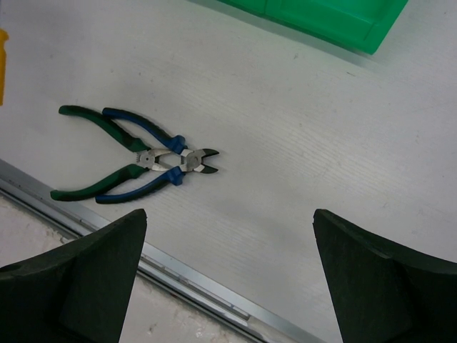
**Please estimate the fingertips' distance from the pliers. Tell me briefly.**
19.6 centimetres, roughly.

**Tell me how much farther the gripper must advance to line up with the bright green six-compartment plastic tray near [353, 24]. Tell me briefly.**
20.1 centimetres.

**Exercise: find the lateral displacement from the fingertips to the bright green six-compartment plastic tray. Tell me briefly.**
Best guess: 12.0 centimetres to the right.

